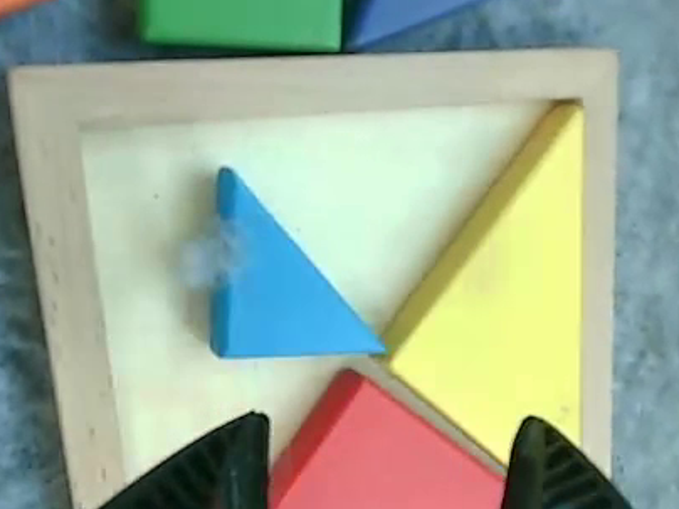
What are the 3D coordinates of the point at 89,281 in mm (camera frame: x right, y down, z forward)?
(-41, 4, 124)

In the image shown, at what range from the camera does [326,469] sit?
146mm

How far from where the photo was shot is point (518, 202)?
15.7 cm

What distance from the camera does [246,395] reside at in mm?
144

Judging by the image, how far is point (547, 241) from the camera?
0.532 feet

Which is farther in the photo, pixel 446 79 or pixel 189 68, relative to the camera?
pixel 446 79

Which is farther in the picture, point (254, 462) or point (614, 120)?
point (614, 120)

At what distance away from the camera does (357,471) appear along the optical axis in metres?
0.149

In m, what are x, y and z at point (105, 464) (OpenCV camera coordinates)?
(-0.040, 0.036, 0.128)

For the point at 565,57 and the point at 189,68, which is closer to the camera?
the point at 189,68

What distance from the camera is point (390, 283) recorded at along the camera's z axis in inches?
6.11

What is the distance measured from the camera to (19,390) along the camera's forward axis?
0.412ft

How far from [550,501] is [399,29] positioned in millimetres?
86

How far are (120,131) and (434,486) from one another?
9.5 cm

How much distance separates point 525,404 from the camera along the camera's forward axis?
6.55 inches

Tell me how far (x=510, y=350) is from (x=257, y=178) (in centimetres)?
6.6

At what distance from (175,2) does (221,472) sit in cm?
7.3

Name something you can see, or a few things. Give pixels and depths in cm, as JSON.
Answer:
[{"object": "light blue triangle", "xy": [276, 296], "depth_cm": 13.6}, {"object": "wooden tray", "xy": [47, 313], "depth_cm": 12.1}]
